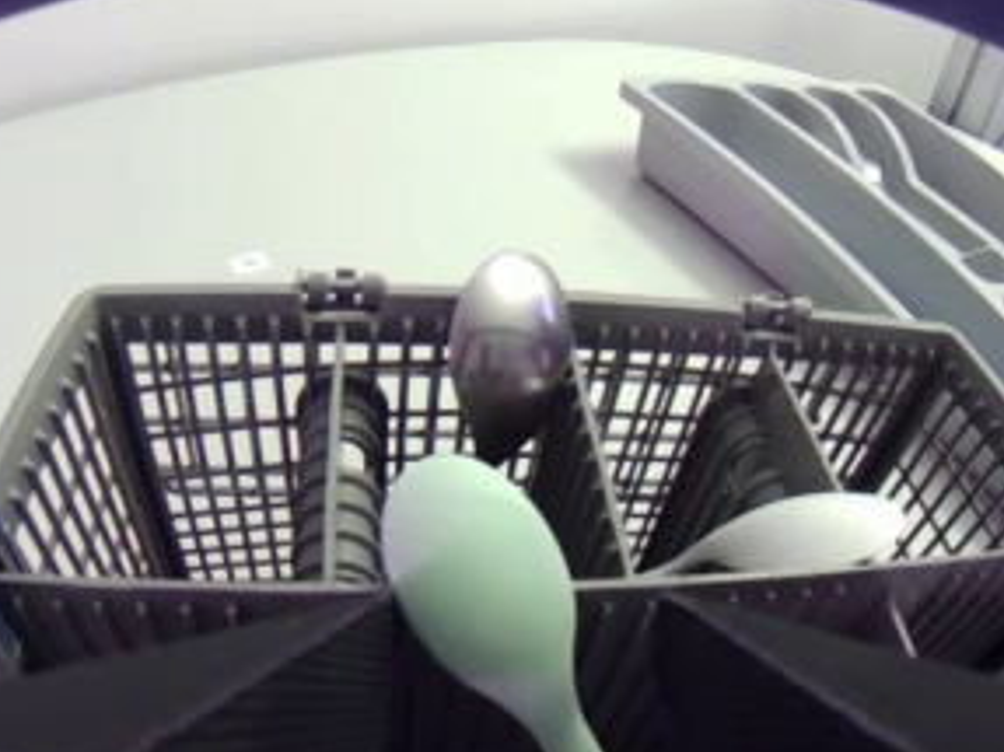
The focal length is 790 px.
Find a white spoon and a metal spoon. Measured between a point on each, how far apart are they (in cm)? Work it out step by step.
White spoon: at (788, 533), depth ≈ 15.0 cm
Metal spoon: at (512, 337), depth ≈ 16.4 cm
Difference across the image ≈ 6.8 cm
Depth difference = 16.4 − 15.0 = 1.4 cm
Straight-line distance = √(difference across the image² + depth difference²) = √(6.8² + 1.4²) = 6.9 cm
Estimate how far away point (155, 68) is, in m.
0.508
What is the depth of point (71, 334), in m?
0.153
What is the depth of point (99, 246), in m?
0.356
